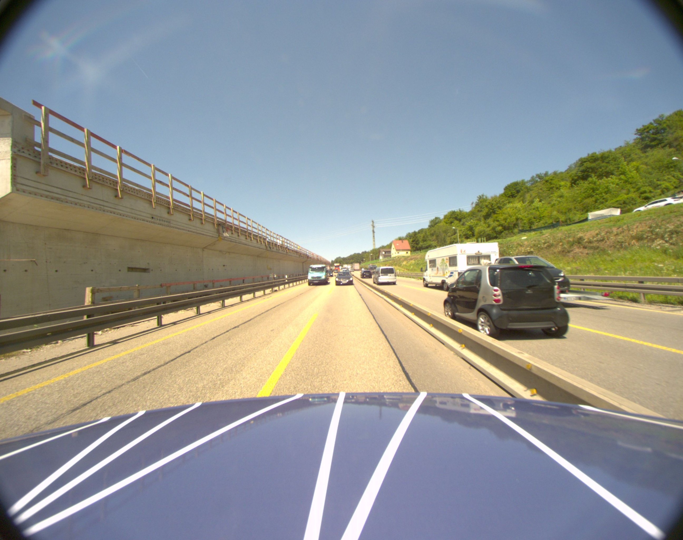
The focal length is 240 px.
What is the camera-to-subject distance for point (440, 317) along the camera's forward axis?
310 inches

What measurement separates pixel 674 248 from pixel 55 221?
3706cm

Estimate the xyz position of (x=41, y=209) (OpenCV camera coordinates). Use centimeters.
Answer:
(-880, -183, 700)

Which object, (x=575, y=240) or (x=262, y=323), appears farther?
(x=575, y=240)

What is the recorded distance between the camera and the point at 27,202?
6.56 metres

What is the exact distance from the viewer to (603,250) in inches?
989

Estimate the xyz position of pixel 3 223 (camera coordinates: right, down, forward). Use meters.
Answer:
(-9.55, -1.38, 6.75)

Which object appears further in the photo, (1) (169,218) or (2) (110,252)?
(1) (169,218)

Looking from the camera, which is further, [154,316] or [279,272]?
[279,272]

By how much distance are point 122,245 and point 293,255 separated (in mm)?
29862

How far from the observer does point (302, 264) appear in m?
55.0

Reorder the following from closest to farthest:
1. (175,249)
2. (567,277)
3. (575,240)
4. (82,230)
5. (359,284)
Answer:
(567,277) → (82,230) → (175,249) → (359,284) → (575,240)

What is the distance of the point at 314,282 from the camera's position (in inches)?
985

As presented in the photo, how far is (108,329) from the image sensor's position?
5570 millimetres

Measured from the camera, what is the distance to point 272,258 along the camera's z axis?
3172cm

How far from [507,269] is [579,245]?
26.5 m

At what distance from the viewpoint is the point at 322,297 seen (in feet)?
48.9

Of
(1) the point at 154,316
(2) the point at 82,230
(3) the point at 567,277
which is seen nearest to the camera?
(3) the point at 567,277

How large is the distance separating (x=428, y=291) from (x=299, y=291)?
33.2 ft

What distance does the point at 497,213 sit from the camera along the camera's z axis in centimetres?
7383

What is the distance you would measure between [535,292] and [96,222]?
518 inches

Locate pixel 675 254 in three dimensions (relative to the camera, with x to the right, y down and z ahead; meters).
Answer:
(25.90, -1.43, 18.68)

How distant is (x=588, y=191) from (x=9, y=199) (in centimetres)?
7647
